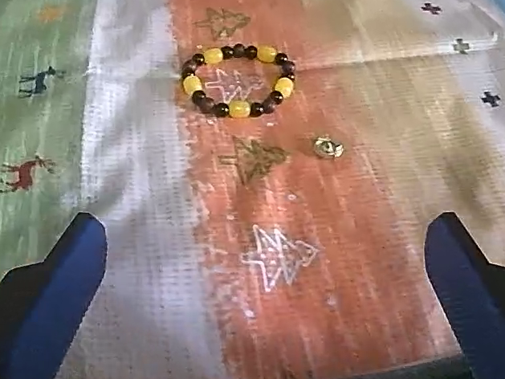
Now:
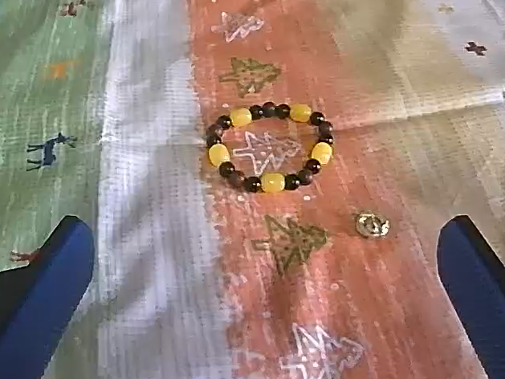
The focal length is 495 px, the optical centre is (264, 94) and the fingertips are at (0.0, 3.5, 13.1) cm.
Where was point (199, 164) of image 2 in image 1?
[174, 93]
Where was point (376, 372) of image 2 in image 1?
[329, 271]
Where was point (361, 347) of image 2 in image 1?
[315, 249]
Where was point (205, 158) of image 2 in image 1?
[179, 88]
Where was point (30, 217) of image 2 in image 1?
[20, 136]
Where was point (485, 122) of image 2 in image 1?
[435, 69]
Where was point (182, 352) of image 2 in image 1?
[153, 247]
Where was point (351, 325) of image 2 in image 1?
[306, 230]
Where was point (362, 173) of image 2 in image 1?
[320, 106]
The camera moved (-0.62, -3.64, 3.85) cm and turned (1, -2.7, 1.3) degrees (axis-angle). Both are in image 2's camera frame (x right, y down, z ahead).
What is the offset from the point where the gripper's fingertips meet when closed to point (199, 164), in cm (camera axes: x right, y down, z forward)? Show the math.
Match in image 1: (174, 93)
Lens distortion: small
Without the rotation = (174, 93) rotated by (-1, 2.7, -1.3) degrees = (198, 103)
Parallax in y = 103 - 164 = -61 px
Pixels from centre = 103 - 94 = 9 px
Depth = (focal length · move down - pixels from centre · move ahead) / parallax = (495 · (-3.64) - 9 · 3.85) / (-61) = (-1801.8 - 34.65) / (-61) = -1836.45 / (-61) = 30.1 cm
Right of the camera = (x - centre x) · depth / focal length = (199 - 264) · 30.1 / 495 = -4.0 cm
Down from the camera = (y - centre y) · depth / focal length = (164 - 94) · 30.1 / 495 = 4.3 cm
Offset = (right, down, depth) - fingertips = (-4.0, 4.3, 30.1) - (0.0, 3.5, 13.1) = (-4.0, 0.8, 17.0) cm
Would the fingertips close on that exact spot? no
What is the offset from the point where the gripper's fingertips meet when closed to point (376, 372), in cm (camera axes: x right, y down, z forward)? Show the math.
Match in image 1: (329, 271)
Lens distortion: too large to triangulate
Estimated depth ≈ 20.7 cm
Right of the camera ≈ 5.4 cm
Down from the camera ≈ 13.4 cm
Offset = (right, down, depth) - fingertips = (5.4, 13.4, 20.7) - (0.0, 3.5, 13.1) = (5.4, 9.9, 7.6) cm
Would the fingertips close on that exact spot? no
